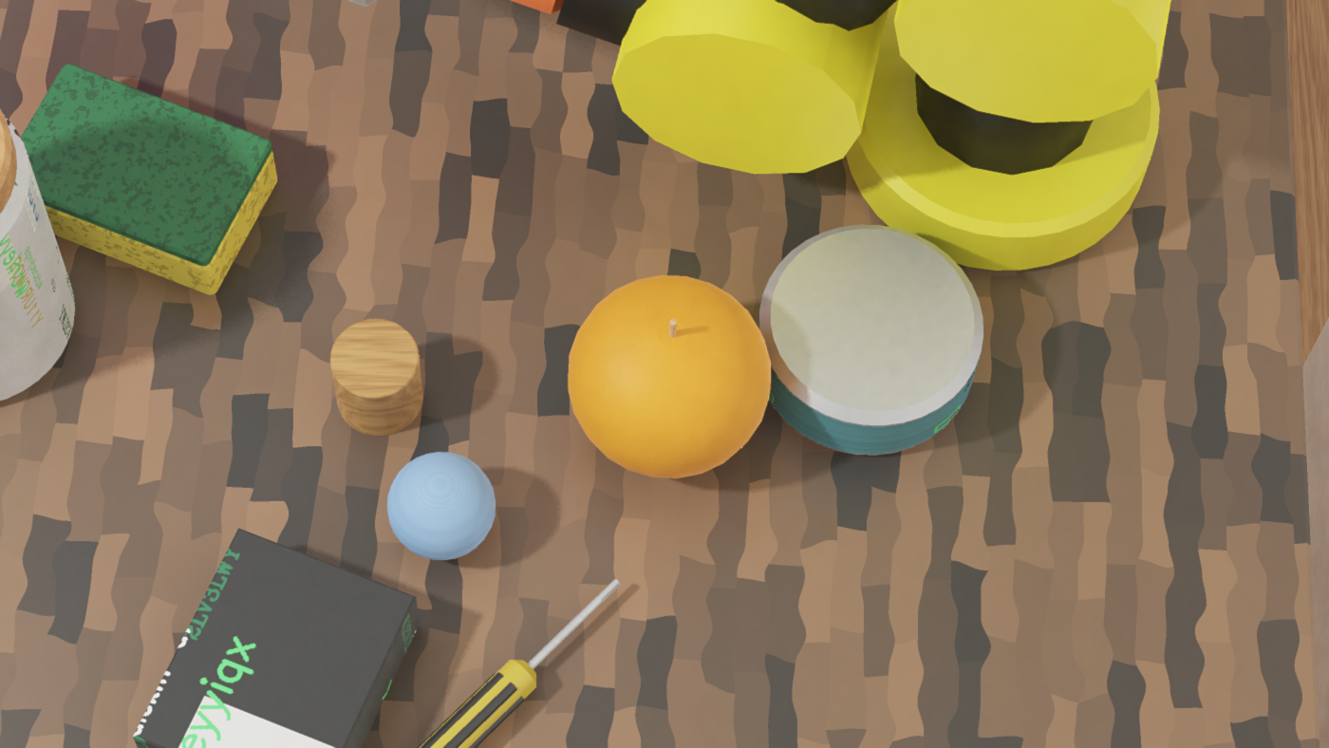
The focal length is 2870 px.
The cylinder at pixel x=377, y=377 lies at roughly 1063 mm from the camera.
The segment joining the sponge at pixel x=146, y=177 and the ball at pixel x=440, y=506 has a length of 182 mm.
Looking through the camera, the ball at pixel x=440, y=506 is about 1038 mm away.
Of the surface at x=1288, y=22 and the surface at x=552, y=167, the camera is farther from the surface at x=1288, y=22.
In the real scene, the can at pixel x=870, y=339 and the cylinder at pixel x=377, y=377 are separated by 184 mm, point to point.
